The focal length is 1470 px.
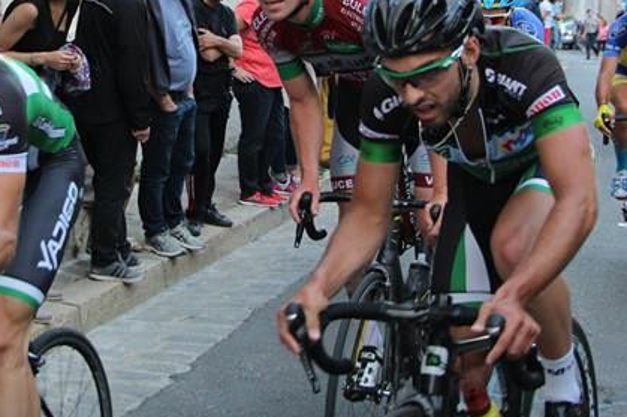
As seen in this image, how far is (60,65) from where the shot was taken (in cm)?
786

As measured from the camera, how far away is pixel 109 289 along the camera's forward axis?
27.3 ft

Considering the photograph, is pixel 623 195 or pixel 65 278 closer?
pixel 65 278

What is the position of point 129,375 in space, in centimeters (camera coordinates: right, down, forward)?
(-91, 83, 728)

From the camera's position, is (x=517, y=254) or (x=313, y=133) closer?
(x=517, y=254)

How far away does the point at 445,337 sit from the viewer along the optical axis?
3.84 m

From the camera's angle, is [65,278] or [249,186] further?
[249,186]

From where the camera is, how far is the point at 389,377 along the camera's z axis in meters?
5.91

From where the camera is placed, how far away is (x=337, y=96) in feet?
21.7

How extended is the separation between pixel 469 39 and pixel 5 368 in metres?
1.65

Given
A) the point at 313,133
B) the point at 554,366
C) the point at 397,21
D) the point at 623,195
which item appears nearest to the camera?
the point at 397,21

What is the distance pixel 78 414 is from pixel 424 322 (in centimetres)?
163

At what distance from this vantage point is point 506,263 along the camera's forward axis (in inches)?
181

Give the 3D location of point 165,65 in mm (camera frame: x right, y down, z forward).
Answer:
(-916, -888, 9057)

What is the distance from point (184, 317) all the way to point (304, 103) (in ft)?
8.40

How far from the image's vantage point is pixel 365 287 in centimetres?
591

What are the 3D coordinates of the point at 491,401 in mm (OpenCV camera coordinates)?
(509, 552, 4280)

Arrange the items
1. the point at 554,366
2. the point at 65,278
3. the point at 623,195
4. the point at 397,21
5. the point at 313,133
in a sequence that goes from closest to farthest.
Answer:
the point at 397,21 < the point at 554,366 < the point at 313,133 < the point at 65,278 < the point at 623,195

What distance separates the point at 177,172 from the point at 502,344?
6182mm

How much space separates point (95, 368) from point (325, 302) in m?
1.36

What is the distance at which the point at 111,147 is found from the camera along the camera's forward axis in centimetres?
848

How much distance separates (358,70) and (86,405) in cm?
215

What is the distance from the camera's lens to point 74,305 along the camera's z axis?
7903 millimetres
